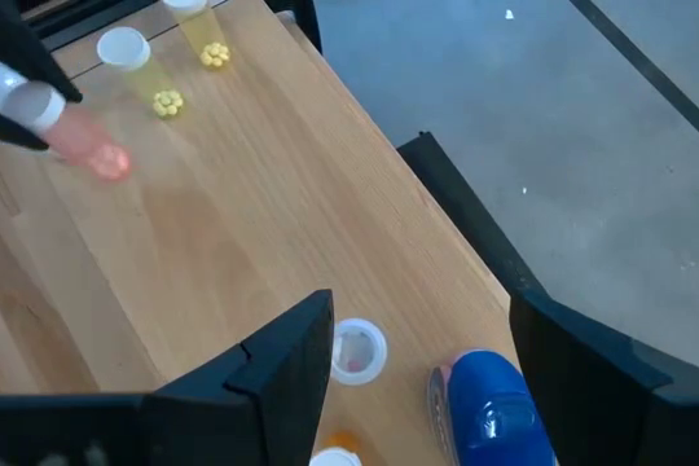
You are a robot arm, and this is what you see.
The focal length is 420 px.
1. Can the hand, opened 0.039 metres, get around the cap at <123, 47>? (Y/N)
Y
